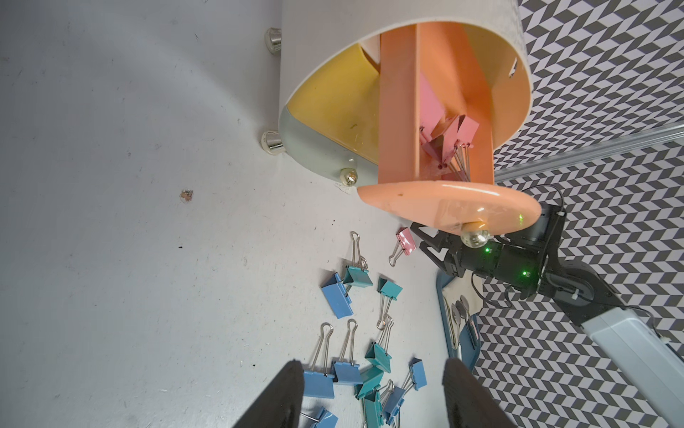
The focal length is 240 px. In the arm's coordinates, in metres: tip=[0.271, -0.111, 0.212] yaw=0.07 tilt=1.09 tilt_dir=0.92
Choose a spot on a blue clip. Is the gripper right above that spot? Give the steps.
Blue clip: at (333, 289)
Spot straight below the gripper: (191, 326)
Error right in the picture: about 0.154 m
Error up in the picture: about 0.032 m
Picture right, in the arm's axes = (cos(yaw), sin(yaw)) = (cos(0.07), sin(0.07)) = (0.998, 0.070)
Picture up, in the arm's axes = (-sin(yaw), cos(yaw)) = (-0.070, 0.998)
Move = error right * picture right + error up * picture up = 0.154 * (0.998, 0.070) + 0.032 * (-0.070, 0.998) = (0.151, 0.043) m
New position = tip + move = (0.271, -0.111) + (0.151, 0.043) = (0.422, -0.068) m
Length of the move = sqrt(0.151^2 + 0.043^2) = 0.157 m
Lined up (within 0.02 m)? 0.157 >= 0.02, so no
